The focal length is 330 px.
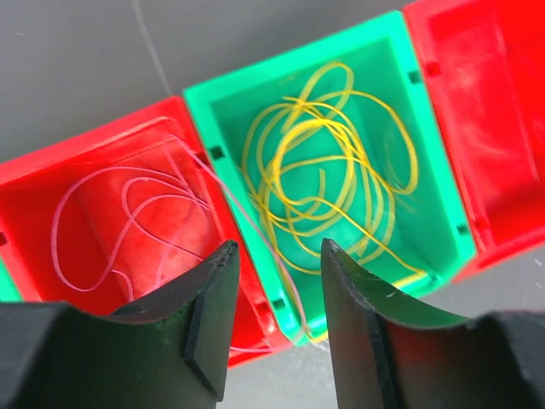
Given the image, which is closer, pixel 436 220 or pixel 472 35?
pixel 436 220

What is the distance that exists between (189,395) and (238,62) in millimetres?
221

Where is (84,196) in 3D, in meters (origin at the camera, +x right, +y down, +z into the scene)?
(-0.141, -0.006, 0.242)

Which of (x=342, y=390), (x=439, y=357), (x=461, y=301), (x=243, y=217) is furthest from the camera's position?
(x=461, y=301)

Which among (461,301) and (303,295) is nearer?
(303,295)

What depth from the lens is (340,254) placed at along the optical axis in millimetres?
121

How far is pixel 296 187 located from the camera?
0.831 ft

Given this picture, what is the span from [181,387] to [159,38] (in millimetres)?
237

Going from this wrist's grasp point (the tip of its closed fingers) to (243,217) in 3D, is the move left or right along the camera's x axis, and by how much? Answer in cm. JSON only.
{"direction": "left", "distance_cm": 1.9}

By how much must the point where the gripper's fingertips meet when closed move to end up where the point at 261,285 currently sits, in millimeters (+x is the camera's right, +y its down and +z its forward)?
(-9, 26, 37)

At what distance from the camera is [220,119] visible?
220mm

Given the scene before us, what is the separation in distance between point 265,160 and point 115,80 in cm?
12.2

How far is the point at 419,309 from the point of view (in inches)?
2.82

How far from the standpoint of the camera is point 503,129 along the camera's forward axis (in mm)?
261

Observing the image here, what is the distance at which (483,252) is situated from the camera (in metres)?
0.191

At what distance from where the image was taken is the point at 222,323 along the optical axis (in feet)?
0.358

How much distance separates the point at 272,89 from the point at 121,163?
12.6 centimetres

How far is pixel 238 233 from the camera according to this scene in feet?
0.597

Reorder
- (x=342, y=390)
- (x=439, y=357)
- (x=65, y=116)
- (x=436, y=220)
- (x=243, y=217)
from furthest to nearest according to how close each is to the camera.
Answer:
(x=65, y=116), (x=436, y=220), (x=243, y=217), (x=342, y=390), (x=439, y=357)

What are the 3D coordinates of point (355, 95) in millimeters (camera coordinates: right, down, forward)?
(58, -80, 243)

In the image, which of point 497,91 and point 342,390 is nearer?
point 342,390

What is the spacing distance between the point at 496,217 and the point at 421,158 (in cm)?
12.3

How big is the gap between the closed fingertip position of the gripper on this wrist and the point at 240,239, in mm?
39

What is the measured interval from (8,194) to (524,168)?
35.9cm

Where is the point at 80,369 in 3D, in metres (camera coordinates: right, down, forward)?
(-0.024, 0.020, 0.040)

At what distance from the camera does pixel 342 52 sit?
0.171 metres

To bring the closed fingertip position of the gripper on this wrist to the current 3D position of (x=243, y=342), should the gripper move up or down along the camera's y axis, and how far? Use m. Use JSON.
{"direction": "down", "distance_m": 0.075}
